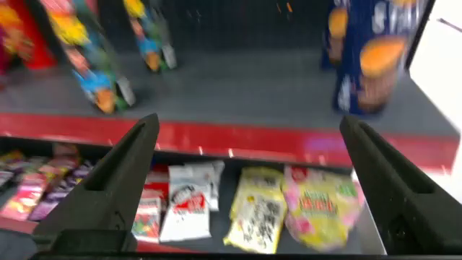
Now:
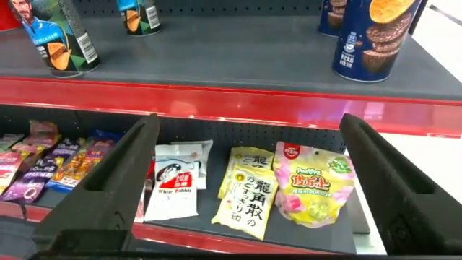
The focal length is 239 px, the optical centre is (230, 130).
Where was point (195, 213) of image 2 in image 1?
[208, 233]
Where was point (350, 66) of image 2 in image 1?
[347, 104]
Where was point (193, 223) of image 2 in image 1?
[206, 244]
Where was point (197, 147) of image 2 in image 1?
[209, 168]
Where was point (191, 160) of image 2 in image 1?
[204, 182]
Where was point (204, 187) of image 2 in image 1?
[216, 208]
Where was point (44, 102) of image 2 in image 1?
[79, 136]
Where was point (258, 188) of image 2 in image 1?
[268, 209]
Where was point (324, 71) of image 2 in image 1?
[324, 106]
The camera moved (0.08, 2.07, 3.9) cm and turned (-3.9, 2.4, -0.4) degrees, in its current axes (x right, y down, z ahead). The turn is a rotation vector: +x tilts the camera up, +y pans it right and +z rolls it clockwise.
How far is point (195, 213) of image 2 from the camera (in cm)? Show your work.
In image 1: (208, 233)
Lens distortion: small
Corrected for the turn = (208, 233) rotated by (3.9, -2.4, 0.4) degrees = (198, 214)
Disparity in x = 198 - 195 = 3 px, too small to triangulate
Depth by eye: about 60.8 cm
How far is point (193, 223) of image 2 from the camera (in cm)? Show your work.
In image 1: (206, 244)
Lens distortion: small
Corrected for the turn = (206, 244) rotated by (3.9, -2.4, 0.4) degrees = (196, 225)
Disparity in x = 196 - 193 = 3 px, too small to triangulate
Depth by eye: about 59.2 cm
